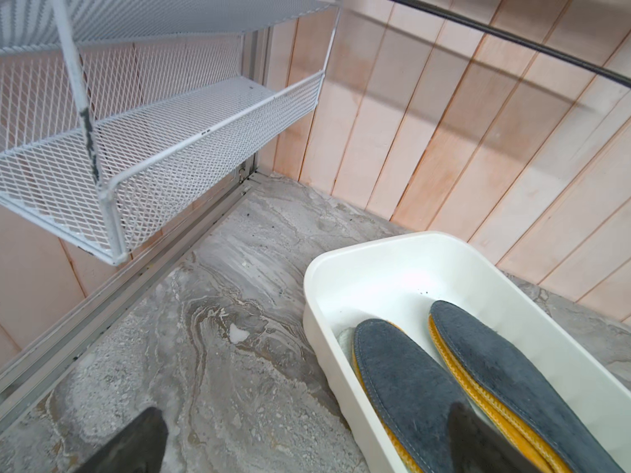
The lateral move that lines the hand up with the white storage box near (385, 278) is 9.4 cm to the right.
The white storage box near (385, 278) lies ahead of the gripper tips, along the gripper axis, by 22.9 cm.
